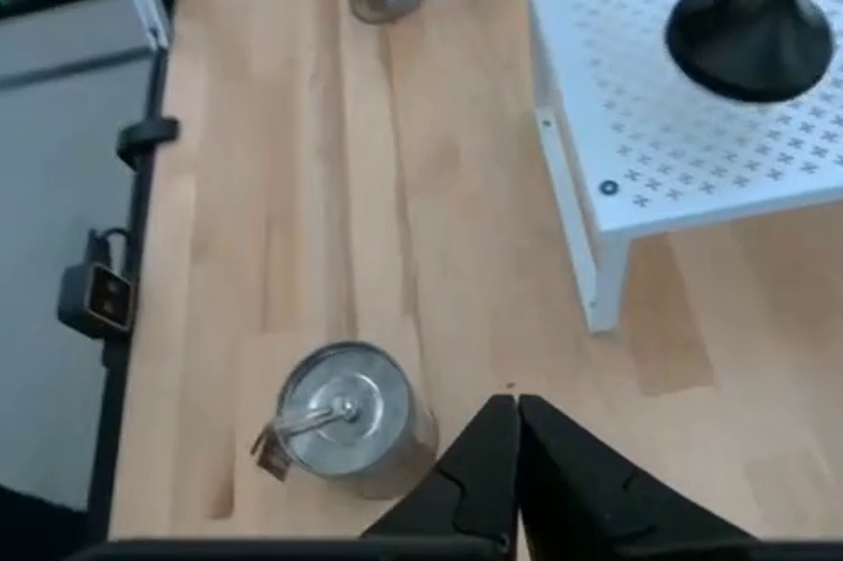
Q1. left shift needed to align gripper with the large white perforated board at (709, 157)?
A1. no

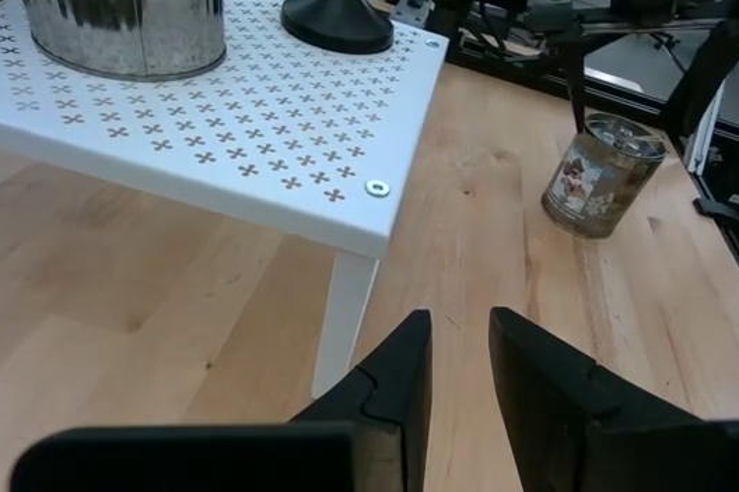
Q2. left shift needed to align gripper with the large white perforated board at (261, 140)?
A2. yes

